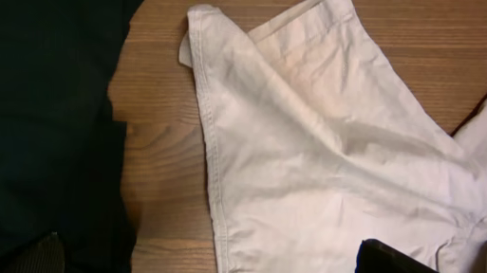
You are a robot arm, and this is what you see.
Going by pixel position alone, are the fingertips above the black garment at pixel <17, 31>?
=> no
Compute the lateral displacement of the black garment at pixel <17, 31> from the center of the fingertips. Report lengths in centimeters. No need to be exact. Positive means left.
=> 19
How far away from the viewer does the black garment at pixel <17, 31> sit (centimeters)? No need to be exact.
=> 30
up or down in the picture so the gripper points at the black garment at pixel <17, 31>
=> up
